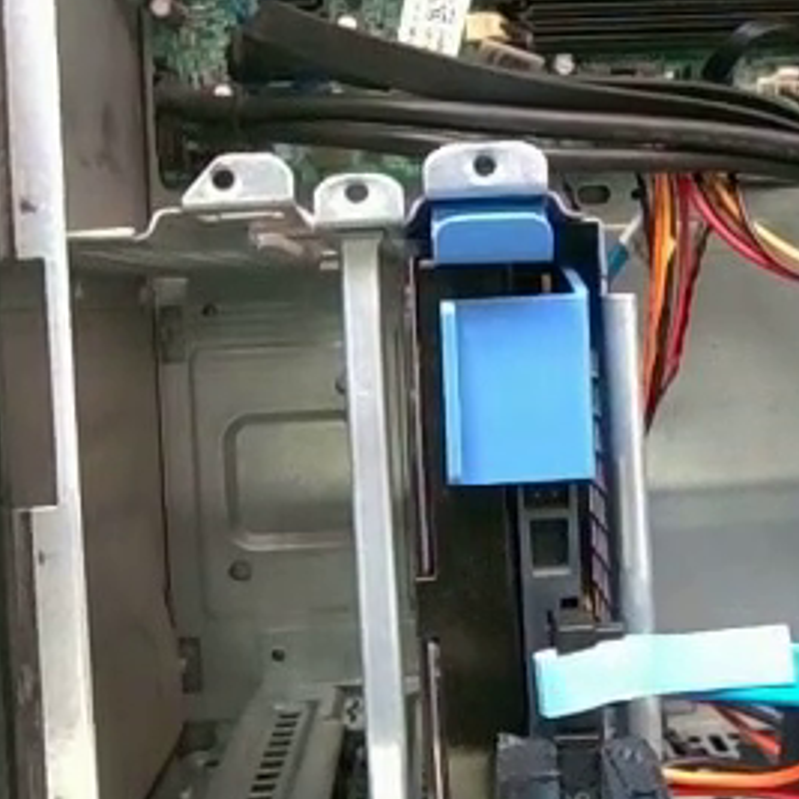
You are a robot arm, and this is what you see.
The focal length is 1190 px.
object width the blue block at (516, 354): 2.1 centimeters.
the blue block at (516, 354) camera distance: 16.6 centimeters.
